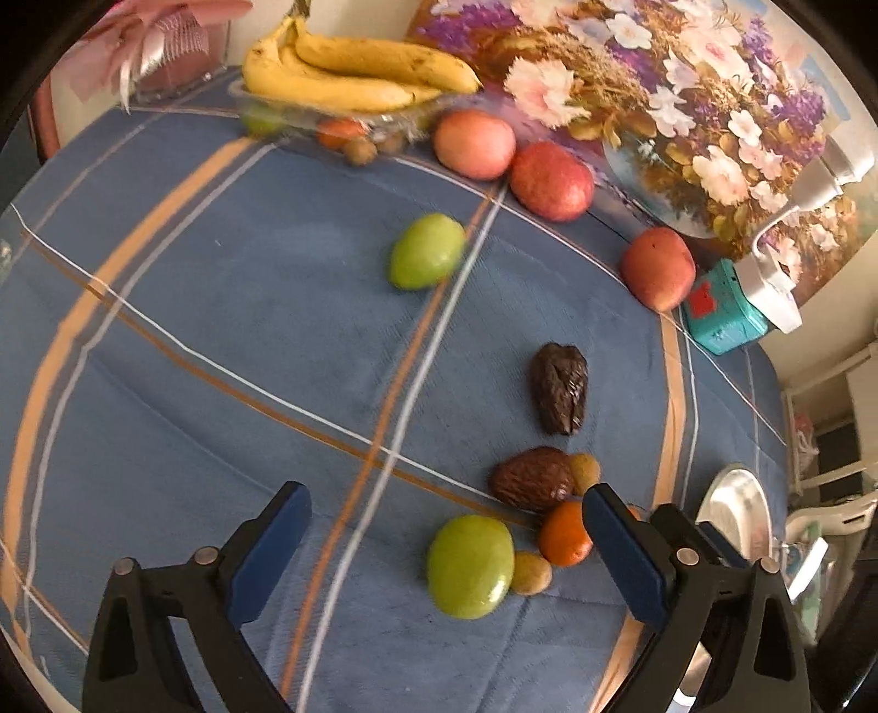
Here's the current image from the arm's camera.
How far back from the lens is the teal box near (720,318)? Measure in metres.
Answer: The depth is 0.262 metres.
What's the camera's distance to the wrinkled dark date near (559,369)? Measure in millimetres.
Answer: 183 millimetres, roughly.
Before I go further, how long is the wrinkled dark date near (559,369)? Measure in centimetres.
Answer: Approximately 5.2 centimetres.
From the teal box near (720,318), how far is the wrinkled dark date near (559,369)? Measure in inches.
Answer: It's about 9.8 inches.
